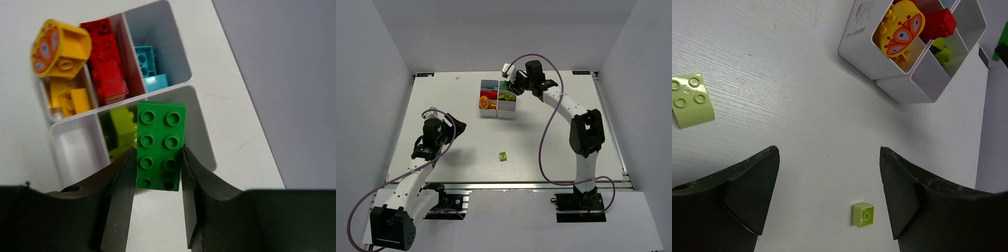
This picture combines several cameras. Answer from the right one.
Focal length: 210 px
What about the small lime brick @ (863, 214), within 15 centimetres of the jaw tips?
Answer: No
